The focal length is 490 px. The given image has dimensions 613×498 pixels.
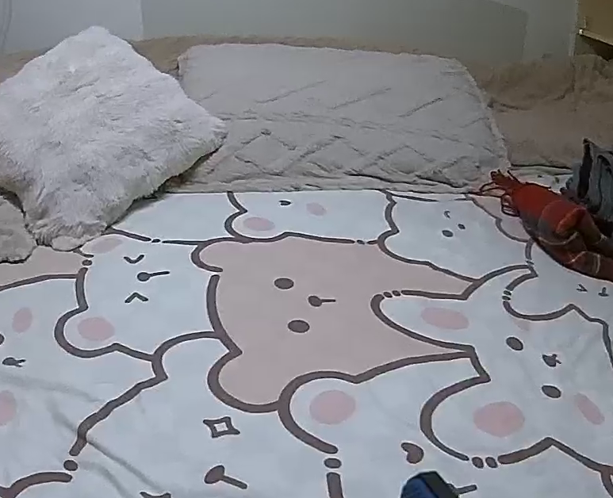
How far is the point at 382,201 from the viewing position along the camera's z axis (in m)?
0.852

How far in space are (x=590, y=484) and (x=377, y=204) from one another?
566 millimetres

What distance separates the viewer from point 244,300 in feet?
1.922

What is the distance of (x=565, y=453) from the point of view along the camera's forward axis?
0.409 meters

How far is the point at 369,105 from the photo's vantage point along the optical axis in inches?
36.95

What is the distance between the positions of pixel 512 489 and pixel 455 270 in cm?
36.0

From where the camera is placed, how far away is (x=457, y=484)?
14.72 inches

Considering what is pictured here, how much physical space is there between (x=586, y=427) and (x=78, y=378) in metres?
0.549

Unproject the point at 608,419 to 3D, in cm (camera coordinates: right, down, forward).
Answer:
(35.4, 16.4, 45.2)

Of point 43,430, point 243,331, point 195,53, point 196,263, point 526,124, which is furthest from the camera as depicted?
point 526,124

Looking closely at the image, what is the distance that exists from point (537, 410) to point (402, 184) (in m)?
0.527

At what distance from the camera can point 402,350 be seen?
20.79 inches

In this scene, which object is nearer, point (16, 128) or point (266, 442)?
point (266, 442)

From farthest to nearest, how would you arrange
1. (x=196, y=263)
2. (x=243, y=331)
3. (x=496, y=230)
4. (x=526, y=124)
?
(x=526, y=124) → (x=496, y=230) → (x=196, y=263) → (x=243, y=331)

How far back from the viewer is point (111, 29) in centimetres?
111.2

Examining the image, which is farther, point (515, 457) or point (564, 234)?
point (564, 234)

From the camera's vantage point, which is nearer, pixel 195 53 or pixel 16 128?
pixel 16 128

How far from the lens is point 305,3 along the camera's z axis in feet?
3.953

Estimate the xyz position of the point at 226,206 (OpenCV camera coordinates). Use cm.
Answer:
(-12.9, -7.0, 79.3)

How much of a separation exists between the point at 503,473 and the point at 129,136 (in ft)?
2.272

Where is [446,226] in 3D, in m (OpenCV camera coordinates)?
(0.236, -0.043, 0.796)

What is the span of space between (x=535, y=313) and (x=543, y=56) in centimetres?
119.6

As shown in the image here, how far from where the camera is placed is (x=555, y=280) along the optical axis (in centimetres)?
69.0
